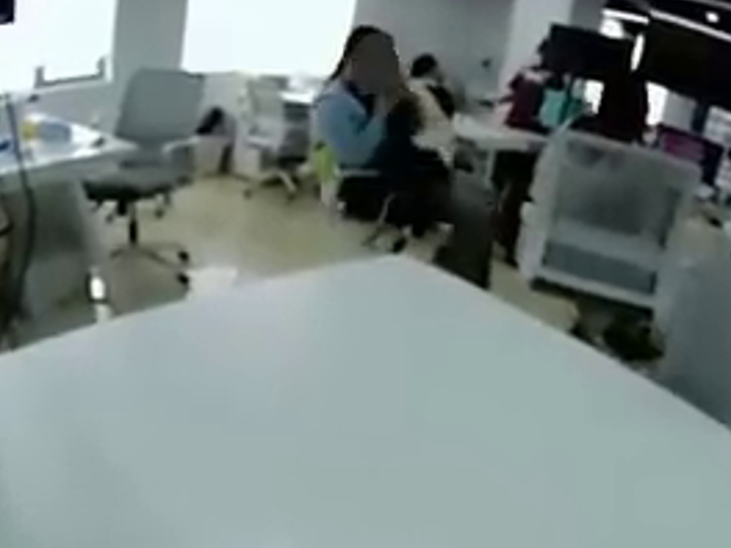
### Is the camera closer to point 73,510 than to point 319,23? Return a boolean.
true

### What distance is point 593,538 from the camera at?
0.46 m

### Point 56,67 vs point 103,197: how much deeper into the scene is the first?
1.49 m

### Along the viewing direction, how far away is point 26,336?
2.19 m

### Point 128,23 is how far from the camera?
4.19 m

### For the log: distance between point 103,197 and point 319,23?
3.45 m

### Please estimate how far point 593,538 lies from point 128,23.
4.89 m

